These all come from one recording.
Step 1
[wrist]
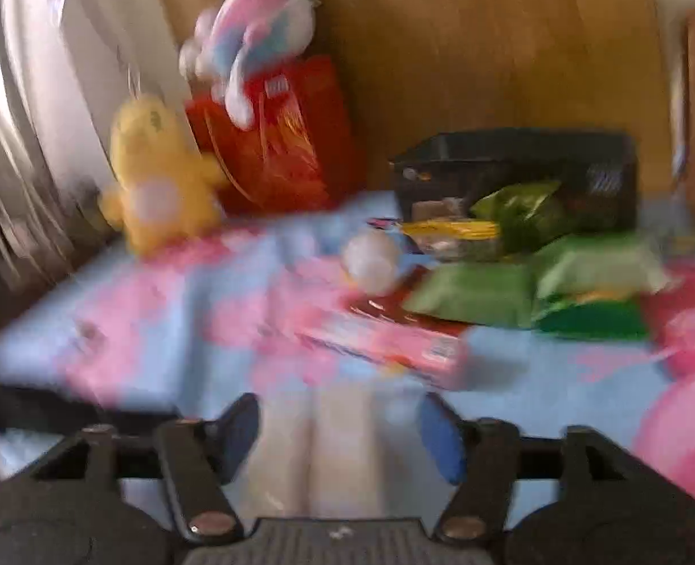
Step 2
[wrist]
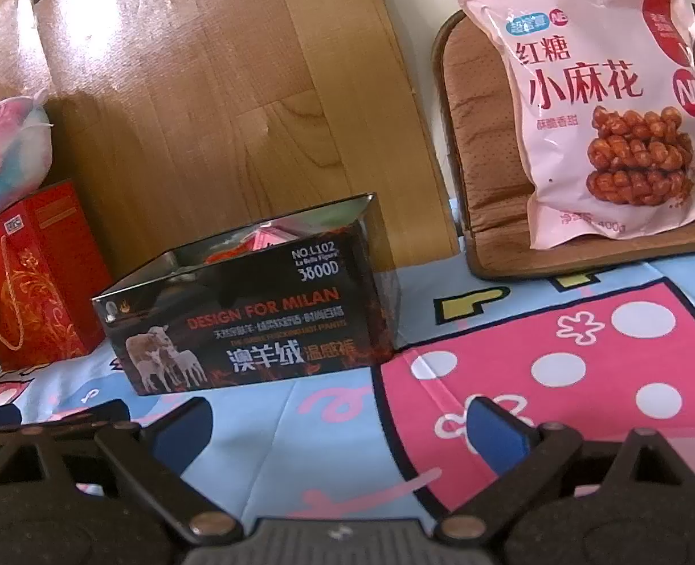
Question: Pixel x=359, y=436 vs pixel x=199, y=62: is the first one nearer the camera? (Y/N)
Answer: Y.

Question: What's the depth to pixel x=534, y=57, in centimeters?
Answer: 26.5 cm.

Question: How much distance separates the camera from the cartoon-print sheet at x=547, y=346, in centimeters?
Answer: 20.7 cm.

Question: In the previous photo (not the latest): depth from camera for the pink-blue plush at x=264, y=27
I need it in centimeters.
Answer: 44.7 cm.

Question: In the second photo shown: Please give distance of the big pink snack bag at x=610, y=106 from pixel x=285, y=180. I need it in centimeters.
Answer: 31.1 cm.

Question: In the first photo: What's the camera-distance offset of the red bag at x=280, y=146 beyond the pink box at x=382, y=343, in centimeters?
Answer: 27.4 cm.

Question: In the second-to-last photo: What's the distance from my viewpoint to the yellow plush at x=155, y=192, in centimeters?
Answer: 55.1 cm.

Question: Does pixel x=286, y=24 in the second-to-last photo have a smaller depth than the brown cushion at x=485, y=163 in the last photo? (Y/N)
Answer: N.

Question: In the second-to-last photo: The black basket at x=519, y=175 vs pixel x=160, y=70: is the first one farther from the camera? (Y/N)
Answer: N.

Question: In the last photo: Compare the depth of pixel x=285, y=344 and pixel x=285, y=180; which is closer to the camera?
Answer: Pixel x=285, y=344.

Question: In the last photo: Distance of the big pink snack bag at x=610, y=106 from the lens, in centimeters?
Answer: 25.2 cm.

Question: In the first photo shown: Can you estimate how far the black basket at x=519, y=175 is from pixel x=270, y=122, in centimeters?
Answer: 35.1 cm.

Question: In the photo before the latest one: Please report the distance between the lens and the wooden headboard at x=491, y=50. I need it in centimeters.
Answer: 43.5 cm.

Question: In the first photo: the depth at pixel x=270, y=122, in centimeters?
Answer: 53.2 cm.

